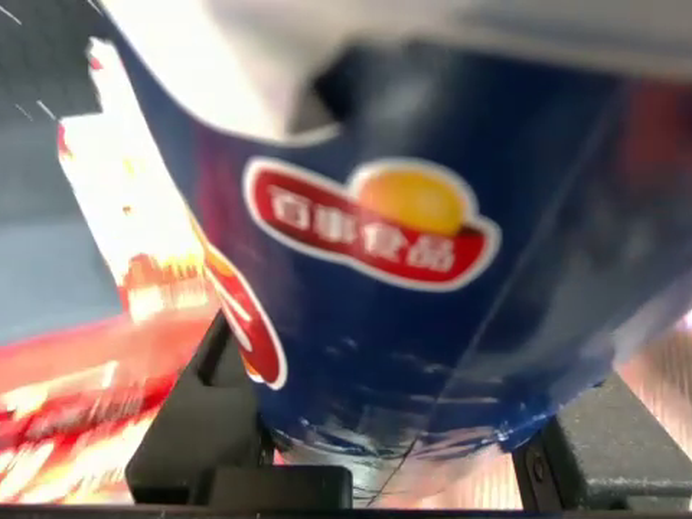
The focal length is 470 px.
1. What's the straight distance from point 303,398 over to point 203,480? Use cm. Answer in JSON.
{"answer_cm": 2.1}
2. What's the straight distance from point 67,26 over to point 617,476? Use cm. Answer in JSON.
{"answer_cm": 53.7}
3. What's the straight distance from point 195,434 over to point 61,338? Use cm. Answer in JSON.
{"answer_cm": 31.4}
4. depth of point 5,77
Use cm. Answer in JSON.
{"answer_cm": 44.8}
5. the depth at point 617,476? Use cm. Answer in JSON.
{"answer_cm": 7.0}
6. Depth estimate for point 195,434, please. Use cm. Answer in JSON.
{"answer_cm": 7.7}
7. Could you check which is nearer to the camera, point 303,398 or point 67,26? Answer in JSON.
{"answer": "point 303,398"}
